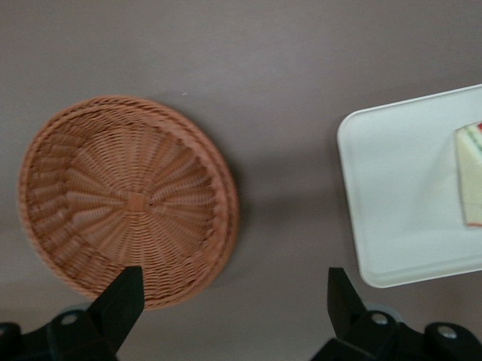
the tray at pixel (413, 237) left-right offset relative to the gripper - 0.237m to the right
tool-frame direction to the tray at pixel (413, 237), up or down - Down
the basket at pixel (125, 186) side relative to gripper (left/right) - Left
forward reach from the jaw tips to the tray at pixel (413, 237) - 0.282m
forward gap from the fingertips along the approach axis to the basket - 0.282m
